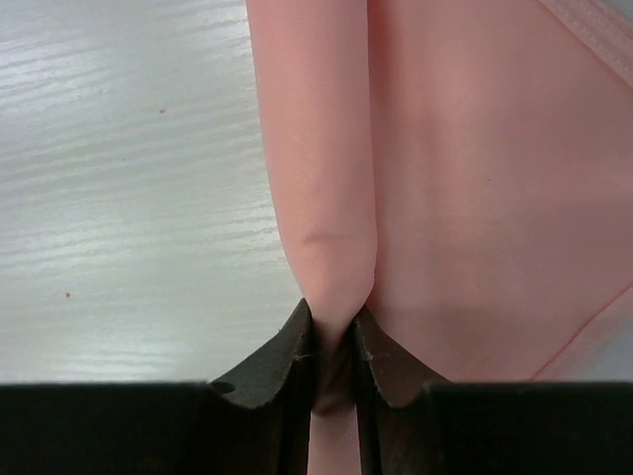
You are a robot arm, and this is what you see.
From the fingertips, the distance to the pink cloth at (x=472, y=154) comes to 7.1cm.
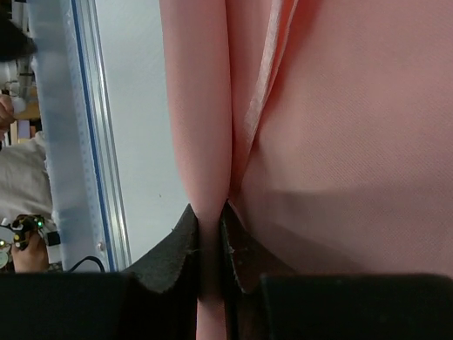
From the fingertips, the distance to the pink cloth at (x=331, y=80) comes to 7.7cm.
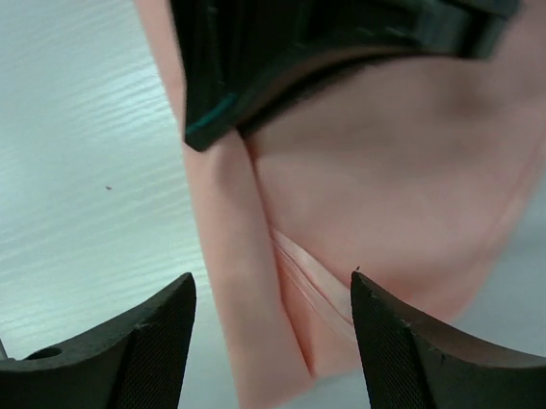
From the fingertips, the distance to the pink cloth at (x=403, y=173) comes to 9.1cm.
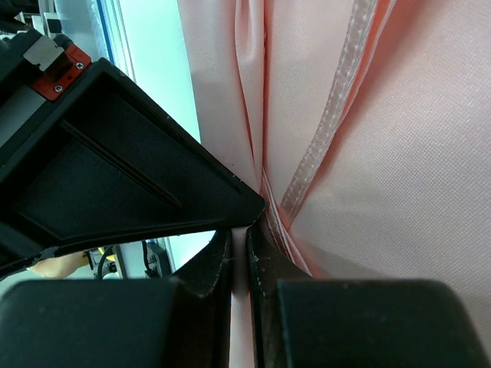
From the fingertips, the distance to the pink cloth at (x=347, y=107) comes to 8.0cm.
